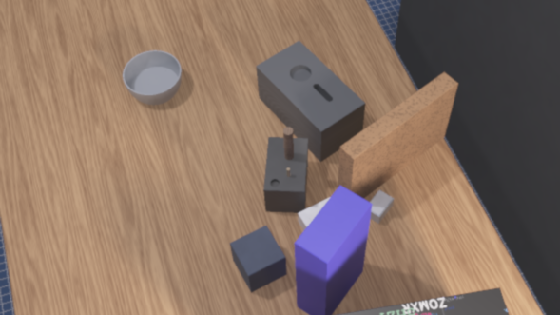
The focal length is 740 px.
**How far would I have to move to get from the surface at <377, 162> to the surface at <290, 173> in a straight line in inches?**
4

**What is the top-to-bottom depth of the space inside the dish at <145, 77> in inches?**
1

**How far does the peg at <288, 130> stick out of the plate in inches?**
2

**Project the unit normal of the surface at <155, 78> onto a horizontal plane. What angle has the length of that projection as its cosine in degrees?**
90

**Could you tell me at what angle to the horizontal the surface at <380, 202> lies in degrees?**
0

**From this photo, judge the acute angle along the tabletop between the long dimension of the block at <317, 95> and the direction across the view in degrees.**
53

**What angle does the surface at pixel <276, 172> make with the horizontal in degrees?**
0

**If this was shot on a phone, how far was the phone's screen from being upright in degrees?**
56

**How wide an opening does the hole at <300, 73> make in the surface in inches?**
1

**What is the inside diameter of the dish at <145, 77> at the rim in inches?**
3

